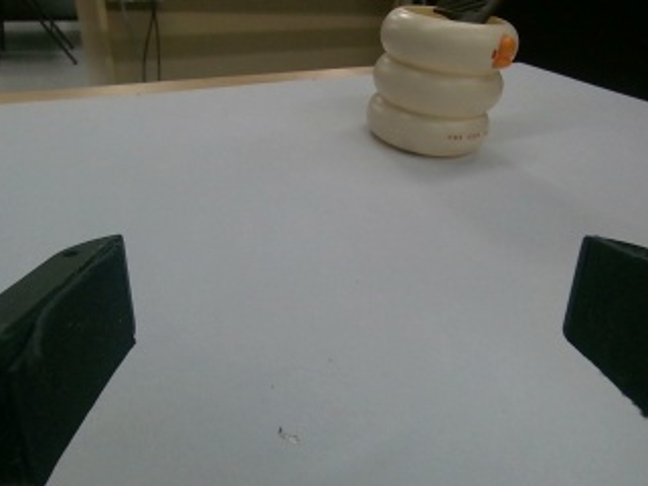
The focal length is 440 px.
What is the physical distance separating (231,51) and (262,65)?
128 millimetres

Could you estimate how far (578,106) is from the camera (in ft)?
1.752

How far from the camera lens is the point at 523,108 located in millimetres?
509

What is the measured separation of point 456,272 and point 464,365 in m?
0.065

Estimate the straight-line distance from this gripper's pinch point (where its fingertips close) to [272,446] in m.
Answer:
0.078

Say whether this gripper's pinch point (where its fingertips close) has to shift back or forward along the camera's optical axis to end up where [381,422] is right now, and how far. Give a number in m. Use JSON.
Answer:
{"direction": "forward", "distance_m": 0.048}

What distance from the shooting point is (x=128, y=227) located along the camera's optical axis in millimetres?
236

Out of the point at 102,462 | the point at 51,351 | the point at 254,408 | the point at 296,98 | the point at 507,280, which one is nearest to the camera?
the point at 51,351

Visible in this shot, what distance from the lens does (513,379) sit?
7.24 inches

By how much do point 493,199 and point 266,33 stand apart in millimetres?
1505

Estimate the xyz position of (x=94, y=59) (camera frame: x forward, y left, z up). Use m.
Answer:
(1.604, 0.867, 0.691)

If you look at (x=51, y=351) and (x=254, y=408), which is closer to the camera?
(x=51, y=351)

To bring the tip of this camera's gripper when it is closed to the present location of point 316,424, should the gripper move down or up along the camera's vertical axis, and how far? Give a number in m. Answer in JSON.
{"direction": "down", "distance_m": 0.062}

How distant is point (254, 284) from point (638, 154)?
0.404m

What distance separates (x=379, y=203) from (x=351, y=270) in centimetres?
7.6

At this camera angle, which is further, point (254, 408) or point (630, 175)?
point (630, 175)

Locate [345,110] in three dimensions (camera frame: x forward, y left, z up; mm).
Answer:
(434, -20, 131)

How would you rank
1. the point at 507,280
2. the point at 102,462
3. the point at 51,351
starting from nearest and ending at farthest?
the point at 51,351
the point at 102,462
the point at 507,280

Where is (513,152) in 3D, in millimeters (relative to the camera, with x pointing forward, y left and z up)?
(391, -164, 79)

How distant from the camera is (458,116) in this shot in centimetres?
33.9

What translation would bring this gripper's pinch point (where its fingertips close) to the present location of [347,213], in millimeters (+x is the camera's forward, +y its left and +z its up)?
(164, -10, 20)

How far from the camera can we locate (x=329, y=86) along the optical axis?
1.635 ft

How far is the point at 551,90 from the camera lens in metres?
0.585

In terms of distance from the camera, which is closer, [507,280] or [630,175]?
[507,280]

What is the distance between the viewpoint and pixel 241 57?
5.214 feet

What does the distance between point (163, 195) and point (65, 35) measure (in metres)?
3.504

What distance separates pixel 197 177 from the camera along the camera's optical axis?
290 millimetres
